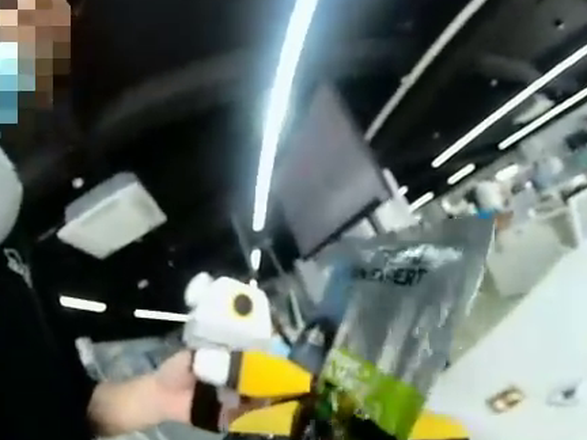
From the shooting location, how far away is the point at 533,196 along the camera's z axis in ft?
7.63

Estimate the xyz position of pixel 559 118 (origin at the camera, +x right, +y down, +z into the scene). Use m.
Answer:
(3.777, -1.842, 2.774)

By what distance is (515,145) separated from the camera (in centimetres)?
363.4

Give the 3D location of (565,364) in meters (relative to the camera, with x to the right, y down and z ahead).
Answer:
(0.452, 0.223, 0.272)

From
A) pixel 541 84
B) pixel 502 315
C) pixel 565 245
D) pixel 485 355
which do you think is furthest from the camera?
pixel 541 84

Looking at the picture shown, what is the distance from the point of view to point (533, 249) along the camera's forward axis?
6.445 ft

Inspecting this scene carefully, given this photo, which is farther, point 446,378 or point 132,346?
point 132,346

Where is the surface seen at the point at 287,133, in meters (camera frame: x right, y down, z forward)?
(-0.098, -1.002, 3.245)

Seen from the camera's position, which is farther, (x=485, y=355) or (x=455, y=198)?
(x=455, y=198)

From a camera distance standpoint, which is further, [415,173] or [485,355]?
[415,173]

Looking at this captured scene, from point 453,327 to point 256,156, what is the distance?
3243 mm

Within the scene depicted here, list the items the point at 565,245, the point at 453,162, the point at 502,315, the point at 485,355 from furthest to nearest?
the point at 453,162, the point at 502,315, the point at 565,245, the point at 485,355

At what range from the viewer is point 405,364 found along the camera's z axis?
0.08 meters

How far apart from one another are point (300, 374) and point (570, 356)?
0.51 metres

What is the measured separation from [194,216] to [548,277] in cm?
364.3

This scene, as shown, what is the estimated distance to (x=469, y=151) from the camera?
4.28 meters

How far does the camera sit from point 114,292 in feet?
13.03

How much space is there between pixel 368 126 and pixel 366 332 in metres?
3.94

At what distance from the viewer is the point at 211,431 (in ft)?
0.68

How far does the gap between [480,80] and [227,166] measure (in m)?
3.41

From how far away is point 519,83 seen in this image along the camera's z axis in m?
3.07

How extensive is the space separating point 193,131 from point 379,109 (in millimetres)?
2234

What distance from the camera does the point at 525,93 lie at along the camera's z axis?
3.08 metres
